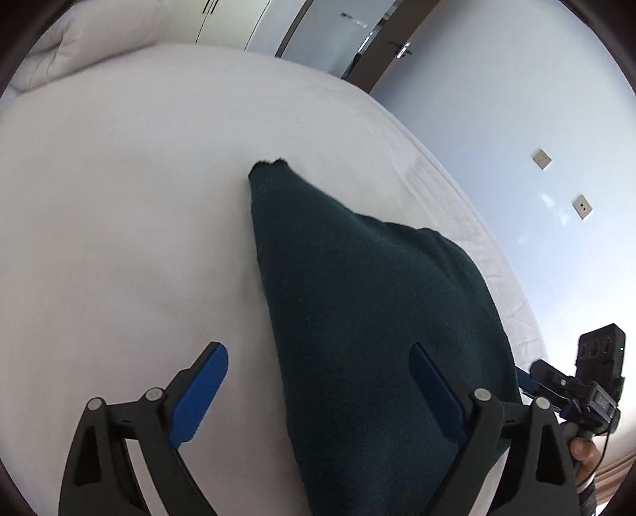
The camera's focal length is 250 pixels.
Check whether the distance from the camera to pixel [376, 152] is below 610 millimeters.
Yes.

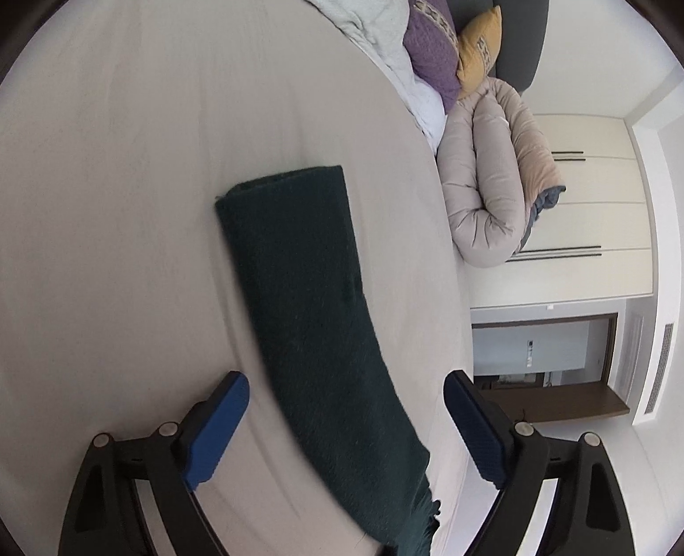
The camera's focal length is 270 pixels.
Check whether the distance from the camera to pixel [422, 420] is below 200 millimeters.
No.

